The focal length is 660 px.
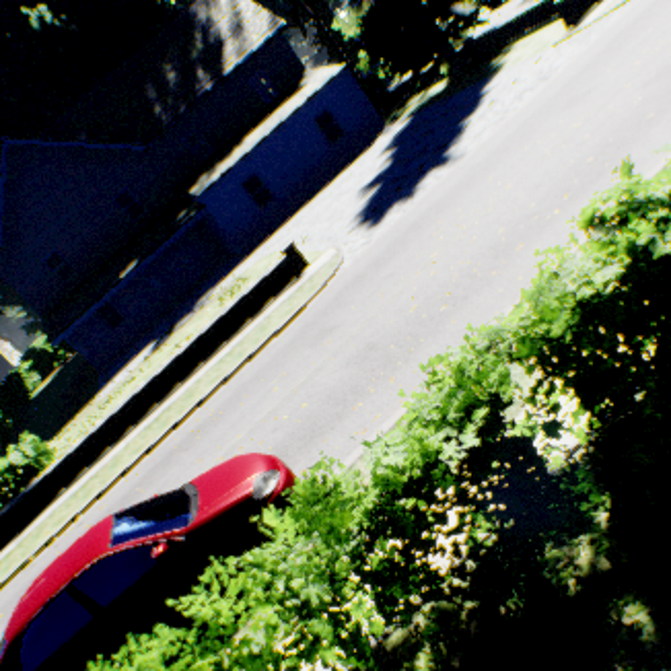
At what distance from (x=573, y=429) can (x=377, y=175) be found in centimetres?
2145

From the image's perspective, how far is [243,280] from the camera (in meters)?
28.0

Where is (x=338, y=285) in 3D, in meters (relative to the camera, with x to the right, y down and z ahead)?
(0.12, -1.18, 17.08)

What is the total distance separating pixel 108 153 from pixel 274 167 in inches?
369

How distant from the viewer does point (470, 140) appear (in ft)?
64.7

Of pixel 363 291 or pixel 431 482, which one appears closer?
pixel 431 482

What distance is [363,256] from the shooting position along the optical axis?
17.7 metres

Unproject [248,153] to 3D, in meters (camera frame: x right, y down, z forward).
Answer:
(-4.22, -8.76, 34.93)

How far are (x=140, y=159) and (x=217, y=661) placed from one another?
37151 mm

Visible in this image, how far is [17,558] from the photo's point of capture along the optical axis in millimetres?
16688

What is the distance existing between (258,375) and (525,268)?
24.1 feet

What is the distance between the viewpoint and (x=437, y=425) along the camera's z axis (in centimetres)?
459

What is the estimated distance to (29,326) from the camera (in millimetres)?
82349

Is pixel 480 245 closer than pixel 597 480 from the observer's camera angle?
No

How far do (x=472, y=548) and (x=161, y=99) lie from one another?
128 feet

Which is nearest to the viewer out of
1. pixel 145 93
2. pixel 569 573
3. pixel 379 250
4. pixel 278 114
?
pixel 569 573

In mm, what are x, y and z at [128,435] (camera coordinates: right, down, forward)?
(-5995, 2998, 19368)

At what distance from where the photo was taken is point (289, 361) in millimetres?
14783

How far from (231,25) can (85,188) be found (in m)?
12.6

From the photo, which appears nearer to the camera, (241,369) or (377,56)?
(241,369)

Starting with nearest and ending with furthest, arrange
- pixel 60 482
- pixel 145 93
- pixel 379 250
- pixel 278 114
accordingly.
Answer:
pixel 379 250, pixel 60 482, pixel 278 114, pixel 145 93

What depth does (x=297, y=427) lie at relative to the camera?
11341 mm

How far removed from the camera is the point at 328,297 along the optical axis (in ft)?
55.2
